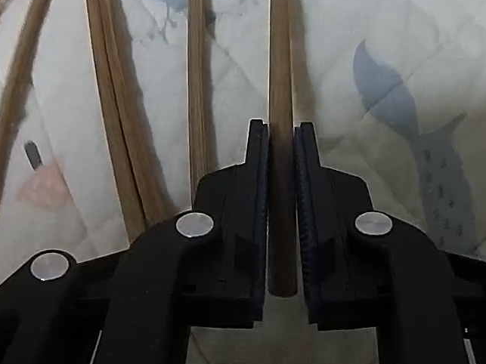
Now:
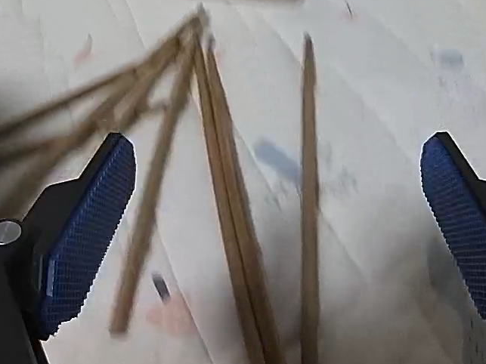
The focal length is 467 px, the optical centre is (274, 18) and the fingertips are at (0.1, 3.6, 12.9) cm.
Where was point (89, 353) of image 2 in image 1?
out of view
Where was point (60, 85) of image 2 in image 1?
out of view
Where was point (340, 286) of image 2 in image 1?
[238, 117]
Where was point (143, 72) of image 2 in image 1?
out of view
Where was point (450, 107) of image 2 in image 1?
out of view
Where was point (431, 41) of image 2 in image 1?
out of view
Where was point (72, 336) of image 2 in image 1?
out of view
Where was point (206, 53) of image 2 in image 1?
out of view
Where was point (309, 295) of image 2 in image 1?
[199, 132]
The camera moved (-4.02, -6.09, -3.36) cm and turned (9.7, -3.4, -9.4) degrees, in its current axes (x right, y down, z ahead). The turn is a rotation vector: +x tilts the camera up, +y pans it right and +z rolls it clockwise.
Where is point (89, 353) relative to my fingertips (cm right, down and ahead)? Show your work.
In image 1: out of view, so can't triangulate
Estimated depth ≈ 15.2 cm
Right of the camera ≈ -8.0 cm
Down from the camera ≈ 14.5 cm
Offset = (right, down, depth) − fingertips = (-8.0, 14.5, 15.2) − (0.1, 3.6, 12.9) = (-8.1, 10.9, 2.3) cm
If I closed now, would that point be between the fingertips? no
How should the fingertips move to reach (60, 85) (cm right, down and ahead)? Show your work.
In image 1: out of view, so can't triangulate
Estimated depth ≈ 29.0 cm
Right of the camera ≈ -14.5 cm
Down from the camera ≈ 4.5 cm
Offset = (right, down, depth) − fingertips = (-14.5, 4.5, 29.0) − (0.1, 3.6, 12.9) = (-14.6, 0.9, 16.1) cm
If I closed now, would that point be between the fingertips? no
